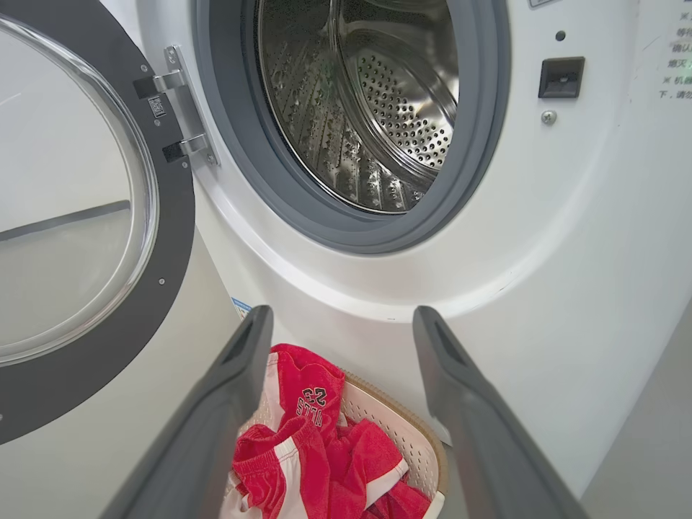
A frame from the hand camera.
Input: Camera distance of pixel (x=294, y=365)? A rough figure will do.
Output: 49 centimetres
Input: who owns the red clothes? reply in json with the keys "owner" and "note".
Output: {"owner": null, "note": "can't tell from the photo who owns them"}
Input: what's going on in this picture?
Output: a two-fingered gripper is in front of an open, empty front-loading washing machine, with a basket of red and white clothes below it.
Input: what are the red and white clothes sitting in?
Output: a light-colored laundry basket
